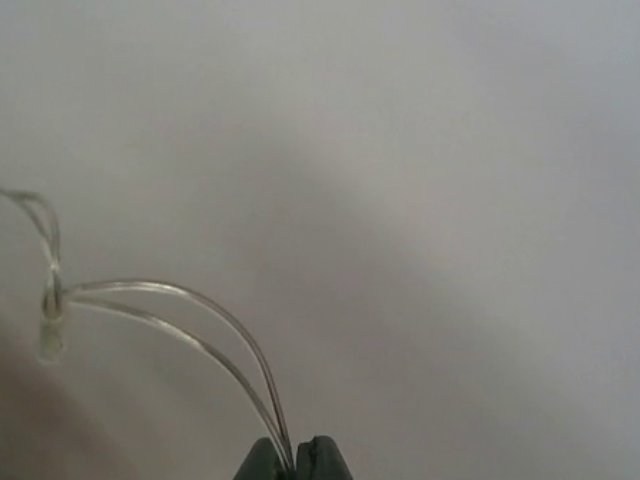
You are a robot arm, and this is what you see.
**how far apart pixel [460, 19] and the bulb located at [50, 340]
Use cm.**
Somewhere around 32.3 cm.

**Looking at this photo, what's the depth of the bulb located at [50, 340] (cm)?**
Estimated at 37.6 cm.

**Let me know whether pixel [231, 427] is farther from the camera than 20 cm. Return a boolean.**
true

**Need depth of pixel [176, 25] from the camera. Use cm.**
28.3 cm, roughly.

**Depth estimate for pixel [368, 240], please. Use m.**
I'd say 0.294 m.

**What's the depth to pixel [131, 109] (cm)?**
Depth: 30.5 cm.

